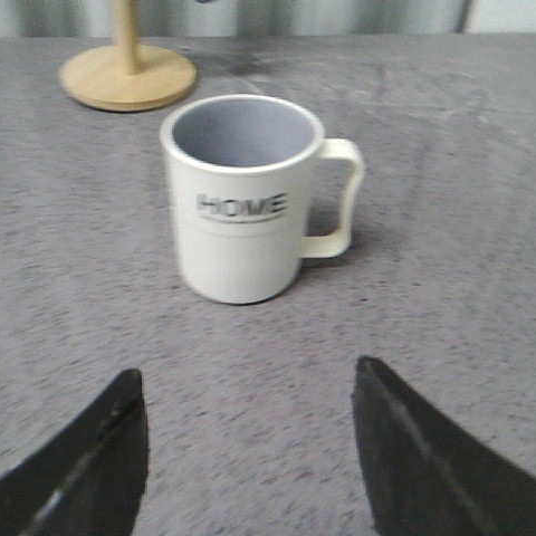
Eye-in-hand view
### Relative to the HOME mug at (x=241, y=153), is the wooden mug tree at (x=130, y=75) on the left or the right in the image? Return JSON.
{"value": "left"}

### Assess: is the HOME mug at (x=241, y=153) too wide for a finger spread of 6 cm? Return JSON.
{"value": true}

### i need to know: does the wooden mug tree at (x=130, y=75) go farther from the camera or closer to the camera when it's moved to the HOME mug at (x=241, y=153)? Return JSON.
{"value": "closer"}

